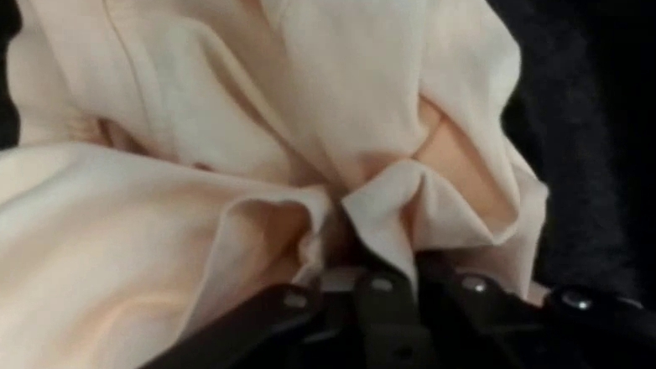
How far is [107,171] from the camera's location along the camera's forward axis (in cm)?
14.1

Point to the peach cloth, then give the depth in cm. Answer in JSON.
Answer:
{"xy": [143, 79], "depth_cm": 14.6}

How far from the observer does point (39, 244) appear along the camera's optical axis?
13.8 cm

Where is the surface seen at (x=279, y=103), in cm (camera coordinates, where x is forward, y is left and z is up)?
(15.0, 1.2, 2.0)

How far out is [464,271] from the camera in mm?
151

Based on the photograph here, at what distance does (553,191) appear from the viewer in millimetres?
186

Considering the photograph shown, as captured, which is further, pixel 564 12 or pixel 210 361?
pixel 564 12

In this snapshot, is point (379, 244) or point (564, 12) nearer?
point (379, 244)

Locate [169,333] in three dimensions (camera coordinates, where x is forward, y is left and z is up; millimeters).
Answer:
(142, 37, -35)

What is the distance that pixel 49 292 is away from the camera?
13.8 centimetres

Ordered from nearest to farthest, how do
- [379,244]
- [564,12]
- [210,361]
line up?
[210,361] → [379,244] → [564,12]

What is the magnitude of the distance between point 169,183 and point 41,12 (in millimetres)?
53

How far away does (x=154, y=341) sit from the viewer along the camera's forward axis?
0.462ft

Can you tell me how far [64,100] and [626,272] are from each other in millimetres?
169

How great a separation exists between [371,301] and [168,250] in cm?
5.1

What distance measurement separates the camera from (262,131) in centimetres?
15.2

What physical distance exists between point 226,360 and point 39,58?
9.9 centimetres

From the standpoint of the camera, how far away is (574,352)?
102 millimetres
